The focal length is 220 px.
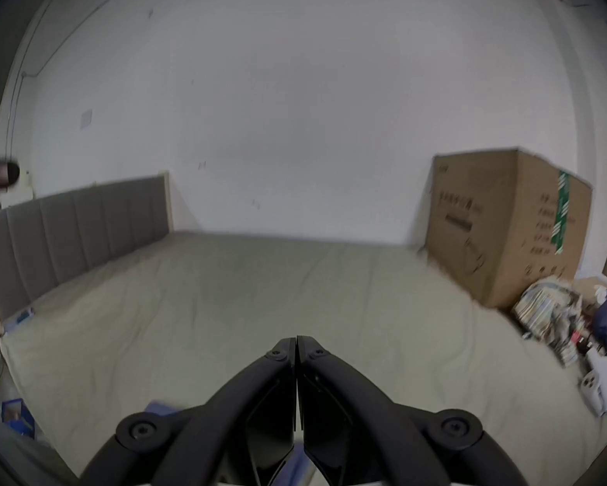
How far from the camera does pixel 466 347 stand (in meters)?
0.380

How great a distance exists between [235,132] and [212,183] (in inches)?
12.37

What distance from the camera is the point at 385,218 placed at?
1081 millimetres

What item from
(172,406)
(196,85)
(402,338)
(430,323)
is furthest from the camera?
(196,85)

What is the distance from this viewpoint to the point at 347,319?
513mm

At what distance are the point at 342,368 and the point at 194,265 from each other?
0.813 meters

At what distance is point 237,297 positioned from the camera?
1.927 feet

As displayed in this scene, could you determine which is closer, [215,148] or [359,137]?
[359,137]

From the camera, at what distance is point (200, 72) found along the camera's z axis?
0.954m

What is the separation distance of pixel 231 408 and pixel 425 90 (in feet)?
4.302

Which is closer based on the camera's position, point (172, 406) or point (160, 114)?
point (172, 406)

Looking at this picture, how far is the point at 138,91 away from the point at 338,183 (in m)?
1.534

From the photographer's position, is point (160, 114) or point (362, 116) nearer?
point (362, 116)

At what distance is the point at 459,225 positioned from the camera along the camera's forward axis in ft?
2.412

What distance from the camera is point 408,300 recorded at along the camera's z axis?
590 mm

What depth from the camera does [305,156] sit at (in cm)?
104.5

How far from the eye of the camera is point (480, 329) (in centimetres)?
43.1

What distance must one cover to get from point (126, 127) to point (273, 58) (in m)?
1.140

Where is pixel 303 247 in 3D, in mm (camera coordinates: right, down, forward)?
(-1, 21, 1000)

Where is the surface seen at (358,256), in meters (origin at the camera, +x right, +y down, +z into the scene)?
(0.230, 0.057, 0.913)

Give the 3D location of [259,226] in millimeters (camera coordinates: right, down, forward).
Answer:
(-239, -89, 1191)

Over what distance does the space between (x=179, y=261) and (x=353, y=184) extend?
871mm

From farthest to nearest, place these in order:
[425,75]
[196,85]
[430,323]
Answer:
[196,85]
[425,75]
[430,323]
